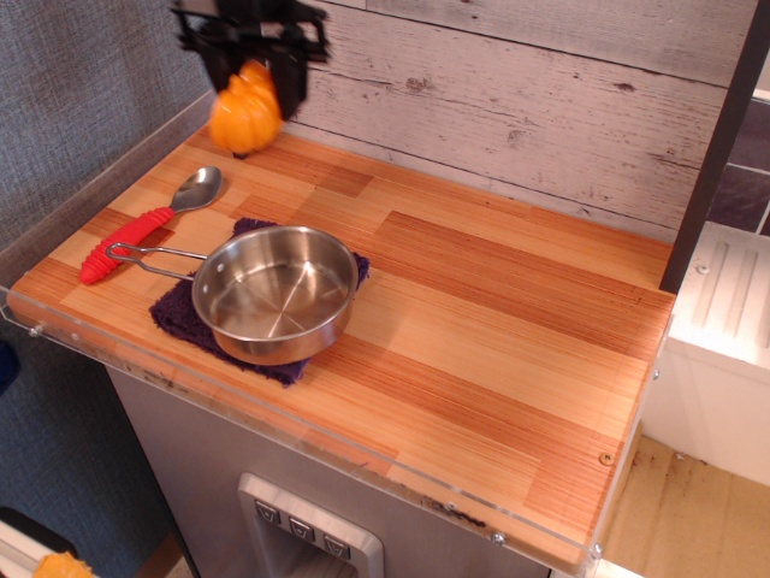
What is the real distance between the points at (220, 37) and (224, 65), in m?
0.016
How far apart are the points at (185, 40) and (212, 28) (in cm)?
2.4
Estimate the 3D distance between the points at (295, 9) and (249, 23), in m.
0.028
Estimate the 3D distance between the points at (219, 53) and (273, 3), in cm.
4.6
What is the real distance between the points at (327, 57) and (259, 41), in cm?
4.5
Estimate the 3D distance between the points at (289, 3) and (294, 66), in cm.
3.9
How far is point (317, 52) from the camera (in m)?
0.433
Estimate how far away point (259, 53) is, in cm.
44.8
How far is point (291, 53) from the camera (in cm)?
43.1
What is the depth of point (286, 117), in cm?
46.4
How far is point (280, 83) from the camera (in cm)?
44.6
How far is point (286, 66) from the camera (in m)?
0.436
